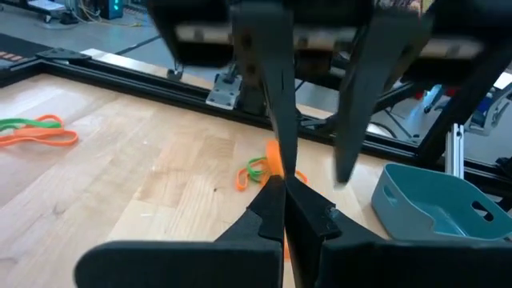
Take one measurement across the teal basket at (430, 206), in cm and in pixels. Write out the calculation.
True span ≈ 16.0 cm
Edges: (372, 201), (494, 202)
Span in pixels = √((494 - 372)² + (202 - 201)²) = 122 px
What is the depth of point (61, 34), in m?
2.838
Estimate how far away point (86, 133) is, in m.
0.337
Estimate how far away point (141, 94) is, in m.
0.452
